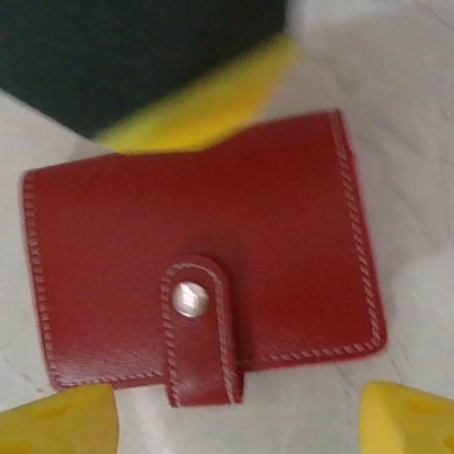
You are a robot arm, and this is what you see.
distance from fingertips to the shiny metal snap (inches) = 2.1
